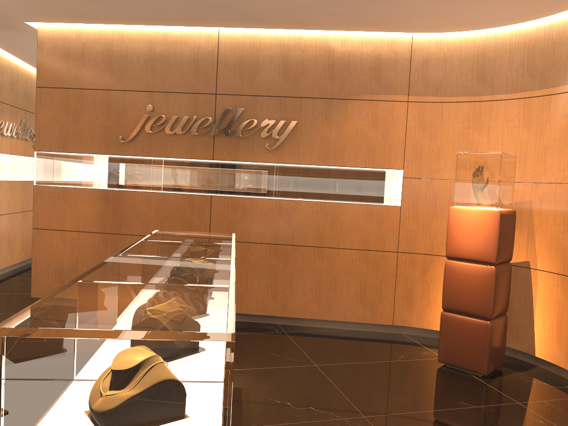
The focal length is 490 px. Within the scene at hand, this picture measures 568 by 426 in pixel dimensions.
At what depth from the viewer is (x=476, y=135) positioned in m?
5.18

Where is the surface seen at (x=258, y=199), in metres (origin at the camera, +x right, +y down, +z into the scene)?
(-0.29, -0.15, 5.60)

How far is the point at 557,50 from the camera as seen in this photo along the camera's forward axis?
15.1 ft

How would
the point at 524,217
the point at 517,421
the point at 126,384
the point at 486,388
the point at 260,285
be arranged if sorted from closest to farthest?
the point at 126,384, the point at 517,421, the point at 486,388, the point at 524,217, the point at 260,285

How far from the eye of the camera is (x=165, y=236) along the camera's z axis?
3315 mm

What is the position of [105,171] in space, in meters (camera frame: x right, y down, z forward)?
(-2.09, -0.48, 5.74)

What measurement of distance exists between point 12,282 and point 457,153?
20.7 feet

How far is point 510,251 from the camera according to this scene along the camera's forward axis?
177 inches

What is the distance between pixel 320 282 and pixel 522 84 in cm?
292

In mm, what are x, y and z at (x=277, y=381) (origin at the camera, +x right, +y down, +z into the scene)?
(-57, 1385, 4034)

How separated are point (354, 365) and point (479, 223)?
1.71 meters

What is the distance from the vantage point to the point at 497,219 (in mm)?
4245

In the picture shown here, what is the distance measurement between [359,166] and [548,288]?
2.22 m

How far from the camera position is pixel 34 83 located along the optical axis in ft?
27.4

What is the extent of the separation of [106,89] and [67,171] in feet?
3.48

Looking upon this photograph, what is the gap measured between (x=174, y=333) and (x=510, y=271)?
404 cm

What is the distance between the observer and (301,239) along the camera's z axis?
5578 mm

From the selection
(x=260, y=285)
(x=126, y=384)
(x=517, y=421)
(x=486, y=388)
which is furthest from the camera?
(x=260, y=285)

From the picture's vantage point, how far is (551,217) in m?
4.61

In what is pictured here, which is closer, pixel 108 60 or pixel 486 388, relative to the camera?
pixel 486 388

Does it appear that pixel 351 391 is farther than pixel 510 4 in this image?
No

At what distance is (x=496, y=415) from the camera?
3631 millimetres
